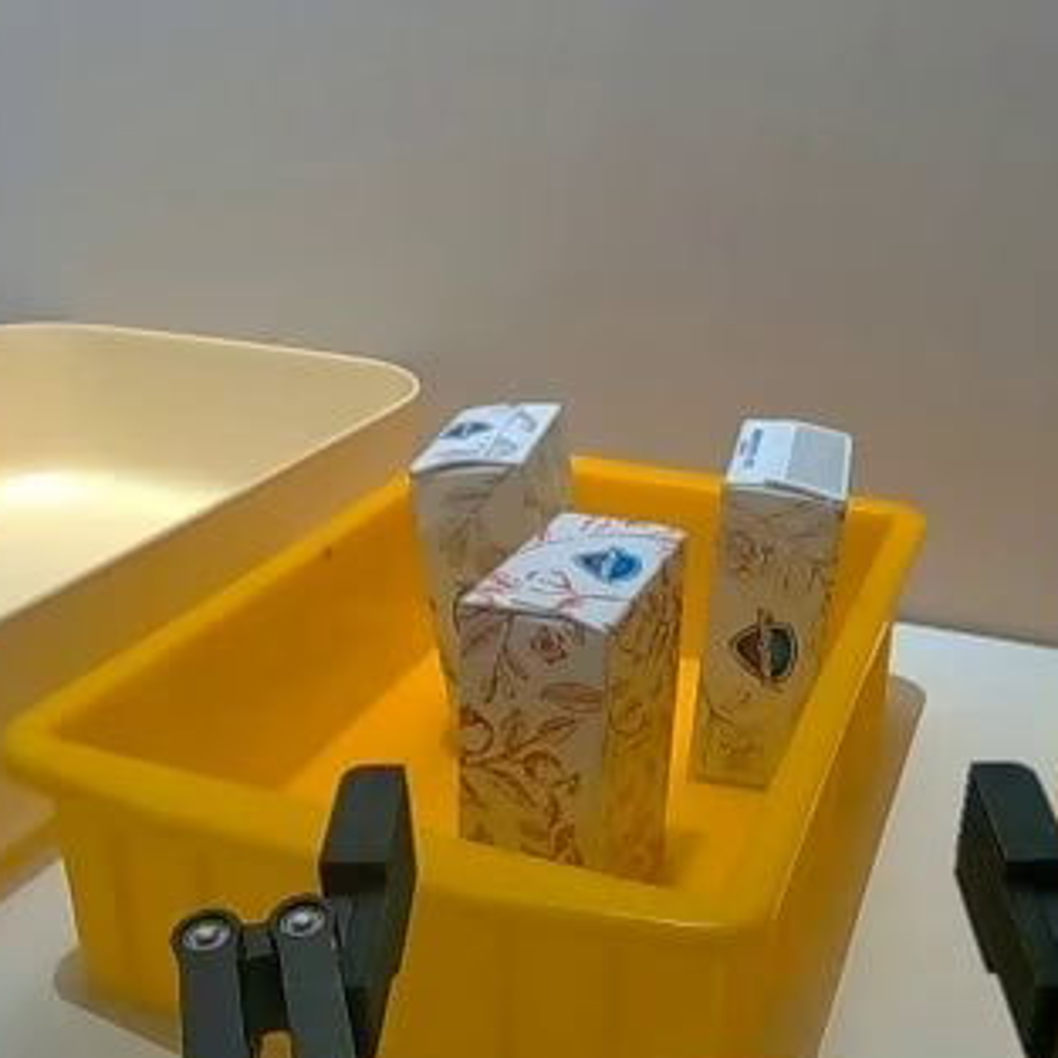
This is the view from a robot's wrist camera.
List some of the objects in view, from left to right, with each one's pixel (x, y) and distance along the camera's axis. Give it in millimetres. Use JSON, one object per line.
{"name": "small patterned box", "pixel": [488, 485], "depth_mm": 378}
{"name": "small patterned box", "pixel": [569, 650], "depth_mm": 290}
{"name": "small patterned box", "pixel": [785, 485], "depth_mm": 369}

